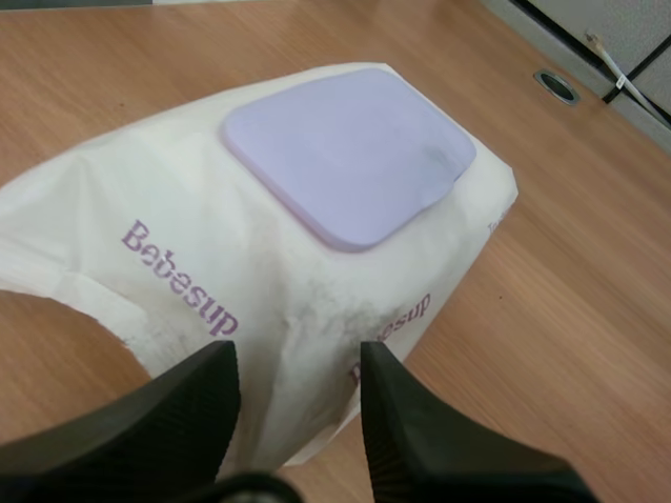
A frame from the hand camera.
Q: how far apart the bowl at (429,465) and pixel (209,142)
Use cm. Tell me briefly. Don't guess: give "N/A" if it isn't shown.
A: N/A
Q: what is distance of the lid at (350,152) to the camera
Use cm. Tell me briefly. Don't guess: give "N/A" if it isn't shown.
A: 14.9 cm or so.
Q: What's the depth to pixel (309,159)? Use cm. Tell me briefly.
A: The depth is 13.8 cm.
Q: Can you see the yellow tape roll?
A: nope
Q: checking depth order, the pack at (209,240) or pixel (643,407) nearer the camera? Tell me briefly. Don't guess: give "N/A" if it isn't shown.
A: Should be the pack at (209,240).
